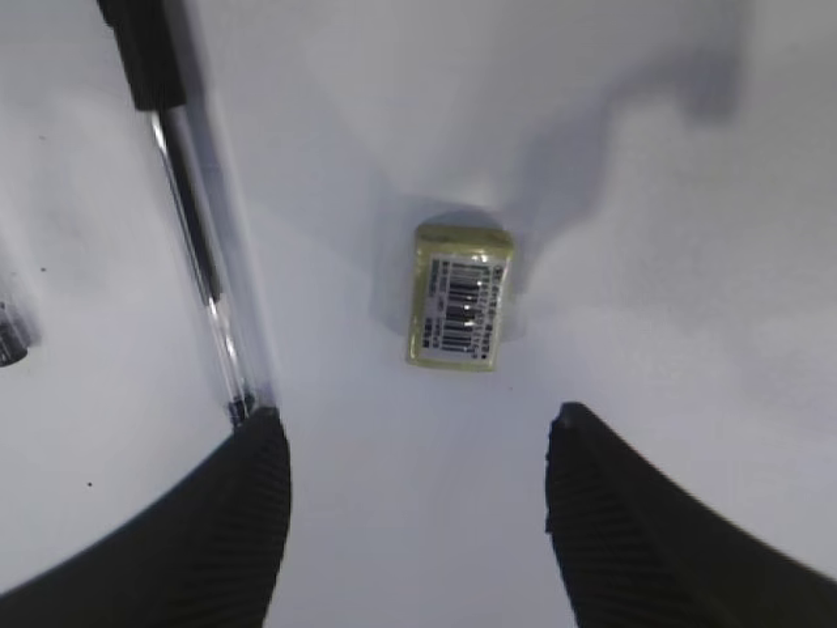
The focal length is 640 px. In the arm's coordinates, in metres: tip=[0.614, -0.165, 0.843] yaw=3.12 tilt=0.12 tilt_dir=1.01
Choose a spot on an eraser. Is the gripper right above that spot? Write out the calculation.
Eraser: at (459, 312)
Where the gripper would land: (421, 328)
Error right in the picture ≈ 0.009 m
Error up in the picture ≈ 0.005 m
Picture right, in the arm's axes = (cos(yaw), sin(yaw)) = (cos(3.12), sin(3.12)) = (-1.000, 0.022)
Picture up, in the arm's axes = (-sin(yaw), cos(yaw)) = (-0.022, -1.000)
Move = error right × picture right + error up × picture up = 0.009 × (-1.000, 0.022) + 0.005 × (-0.022, -1.000) = (-0.009, -0.005) m
Goal = tip + move = (0.614, -0.165) + (-0.009, -0.005) = (0.605, -0.170) m
Length of the move = √((-0.009)² + (-0.005)²) = 0.010 m
Lined up (within 0.02 m)? 0.010 < 0.02, so yes
